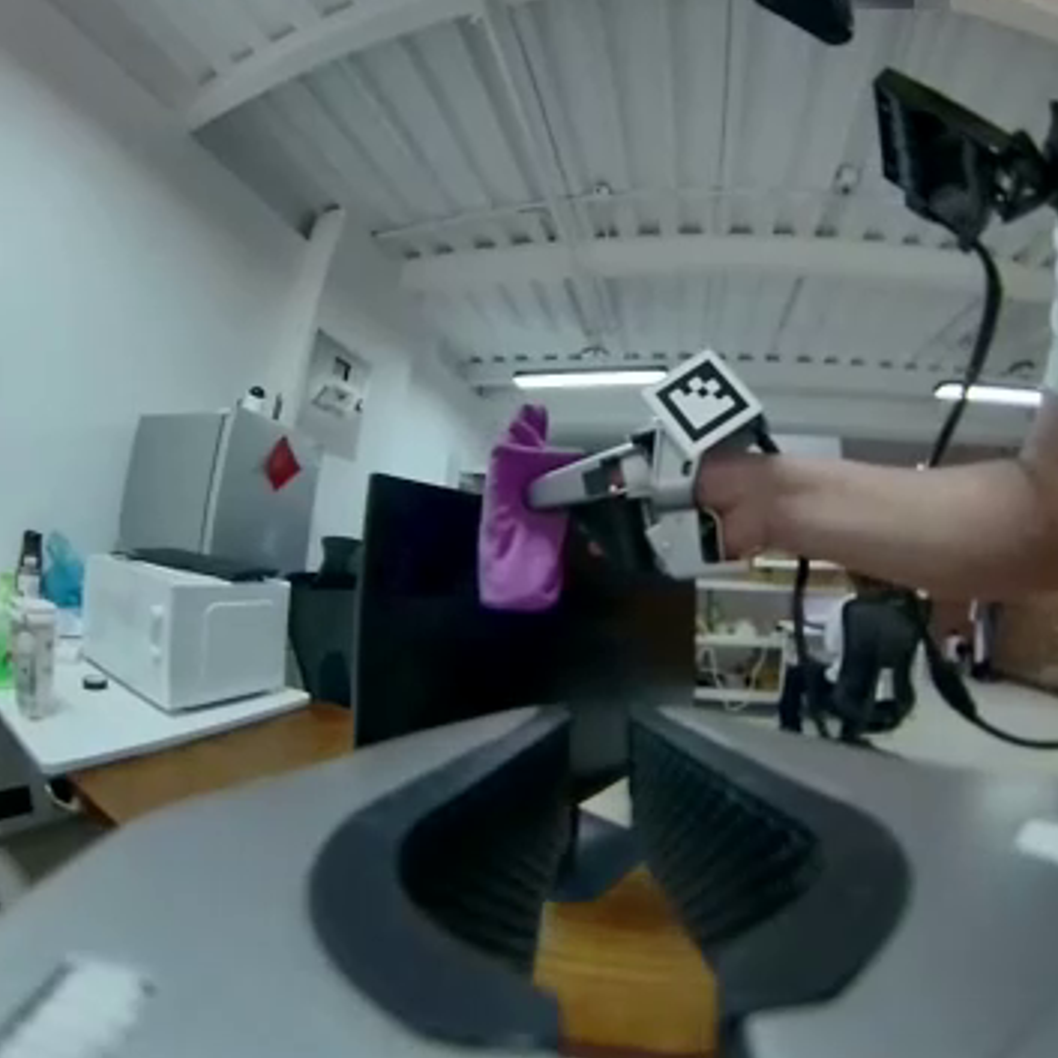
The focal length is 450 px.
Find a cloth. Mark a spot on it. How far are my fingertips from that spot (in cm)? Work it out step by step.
Where the fingertips would meet: at (603, 702), depth ≈ 11.0 cm
Cloth: at (520, 543), depth ≈ 34.9 cm
Ahead = object depth - fingertip depth = 34.9 - 11.0 = 23.9 cm
Right of the fingertips ≈ -4.9 cm
Down from the fingertips ≈ -1.4 cm
Total distance = √(ahead² + right² + down²) = √(23.9² + (-4.9)² + (-1.4)²) = 24.4 cm
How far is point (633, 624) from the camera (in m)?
0.587
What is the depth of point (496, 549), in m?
0.351
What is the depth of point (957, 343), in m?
2.613
